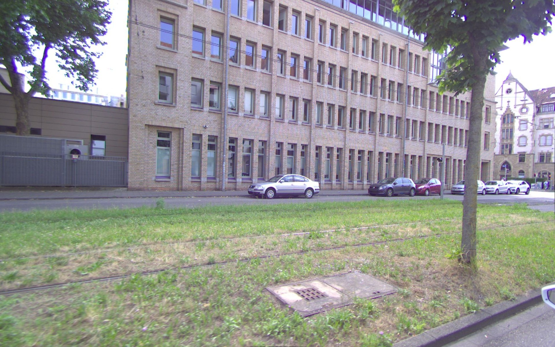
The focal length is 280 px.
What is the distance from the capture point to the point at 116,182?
655 inches

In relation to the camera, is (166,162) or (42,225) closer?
(42,225)

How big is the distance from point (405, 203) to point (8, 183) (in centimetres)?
1993

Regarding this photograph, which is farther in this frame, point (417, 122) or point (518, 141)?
point (518, 141)

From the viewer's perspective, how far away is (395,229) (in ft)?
24.4

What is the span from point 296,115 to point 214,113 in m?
6.72

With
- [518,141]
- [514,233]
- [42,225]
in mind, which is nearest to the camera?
[42,225]

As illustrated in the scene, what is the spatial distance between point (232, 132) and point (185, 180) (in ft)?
14.9

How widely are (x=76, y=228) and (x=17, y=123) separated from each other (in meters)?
13.4

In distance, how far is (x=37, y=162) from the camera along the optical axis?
14845mm

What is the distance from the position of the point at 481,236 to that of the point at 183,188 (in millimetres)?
15952

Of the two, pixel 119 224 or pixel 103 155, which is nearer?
pixel 119 224

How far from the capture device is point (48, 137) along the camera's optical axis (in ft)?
49.3

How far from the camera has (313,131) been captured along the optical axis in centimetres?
2351

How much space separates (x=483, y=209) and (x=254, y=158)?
13948 millimetres

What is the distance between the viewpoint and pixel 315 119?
79.4ft

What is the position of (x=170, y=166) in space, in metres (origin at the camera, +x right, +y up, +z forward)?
(-6.97, 0.56, 18.10)

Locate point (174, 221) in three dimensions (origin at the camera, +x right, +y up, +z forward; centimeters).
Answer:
(-271, -112, 731)

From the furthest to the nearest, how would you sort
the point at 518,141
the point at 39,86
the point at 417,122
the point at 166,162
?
the point at 518,141, the point at 417,122, the point at 166,162, the point at 39,86

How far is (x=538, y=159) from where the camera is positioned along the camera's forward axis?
6204 centimetres

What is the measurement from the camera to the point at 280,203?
12156 millimetres

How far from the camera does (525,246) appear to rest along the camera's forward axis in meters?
5.92

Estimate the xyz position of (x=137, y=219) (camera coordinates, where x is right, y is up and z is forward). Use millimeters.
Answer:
(-3762, -1131, 7552)
